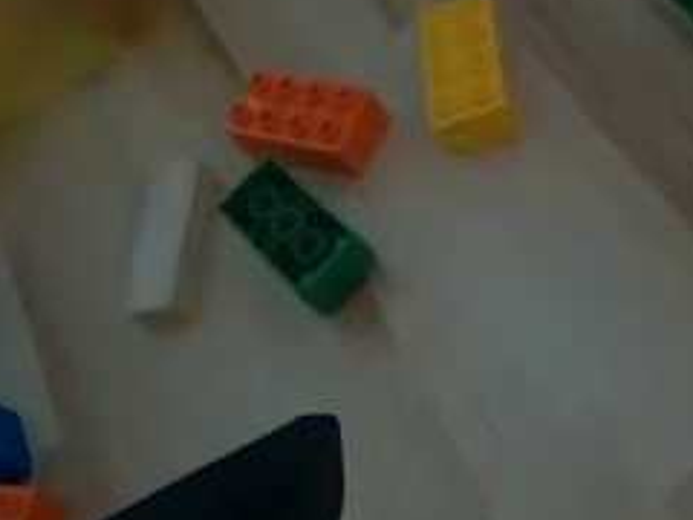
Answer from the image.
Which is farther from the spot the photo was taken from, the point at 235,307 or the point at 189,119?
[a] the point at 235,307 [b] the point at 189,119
b
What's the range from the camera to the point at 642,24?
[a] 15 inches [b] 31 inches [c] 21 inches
a
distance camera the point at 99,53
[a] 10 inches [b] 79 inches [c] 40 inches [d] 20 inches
d
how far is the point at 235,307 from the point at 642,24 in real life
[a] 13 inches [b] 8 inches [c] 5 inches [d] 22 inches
b
